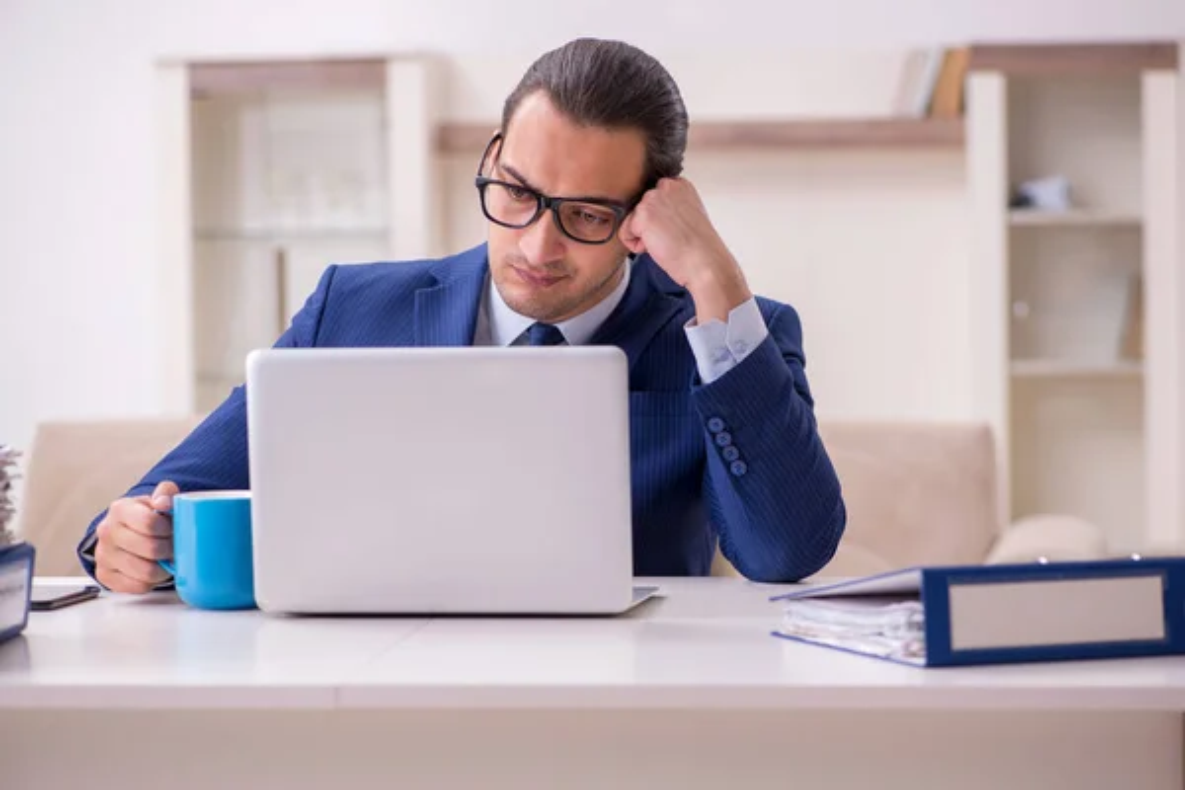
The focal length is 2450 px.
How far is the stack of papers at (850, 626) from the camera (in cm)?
184.0
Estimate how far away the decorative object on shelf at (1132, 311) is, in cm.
481.6
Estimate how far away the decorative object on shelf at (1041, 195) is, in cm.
482.6
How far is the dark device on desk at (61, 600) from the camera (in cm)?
219.3
